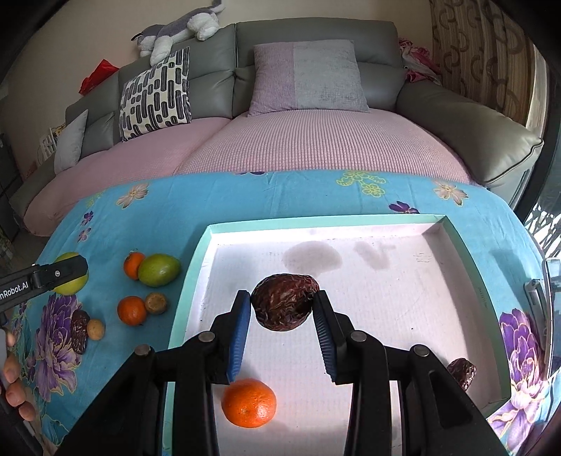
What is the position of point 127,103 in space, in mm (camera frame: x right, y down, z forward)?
(-672, -607, 621)

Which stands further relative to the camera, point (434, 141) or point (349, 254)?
point (434, 141)

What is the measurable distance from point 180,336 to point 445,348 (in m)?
0.233

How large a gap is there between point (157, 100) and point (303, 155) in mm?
708

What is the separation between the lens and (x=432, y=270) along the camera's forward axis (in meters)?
0.189

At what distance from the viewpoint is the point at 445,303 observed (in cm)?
16.1

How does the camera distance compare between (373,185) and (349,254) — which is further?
(373,185)

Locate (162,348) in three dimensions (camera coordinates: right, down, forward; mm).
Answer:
(-111, 102, 165)

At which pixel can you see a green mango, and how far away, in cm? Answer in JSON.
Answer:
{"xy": [159, 269], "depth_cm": 20.4}

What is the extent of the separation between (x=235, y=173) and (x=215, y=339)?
0.328 metres

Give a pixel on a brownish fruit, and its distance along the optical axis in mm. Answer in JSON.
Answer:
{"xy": [156, 302], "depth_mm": 184}

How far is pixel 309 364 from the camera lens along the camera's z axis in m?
0.149

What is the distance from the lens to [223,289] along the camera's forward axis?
20.4cm

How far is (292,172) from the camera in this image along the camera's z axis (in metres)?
0.342

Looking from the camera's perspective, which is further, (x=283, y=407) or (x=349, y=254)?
(x=349, y=254)

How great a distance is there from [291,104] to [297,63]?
0.169 m

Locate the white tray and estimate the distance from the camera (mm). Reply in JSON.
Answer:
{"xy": [456, 316], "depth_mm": 150}

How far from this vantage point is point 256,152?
0.418 metres

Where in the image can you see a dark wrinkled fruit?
(80, 332)

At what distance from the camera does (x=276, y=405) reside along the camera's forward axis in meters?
0.128

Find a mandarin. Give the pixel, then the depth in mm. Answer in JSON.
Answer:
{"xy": [249, 403], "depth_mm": 107}

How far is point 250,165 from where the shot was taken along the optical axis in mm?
405
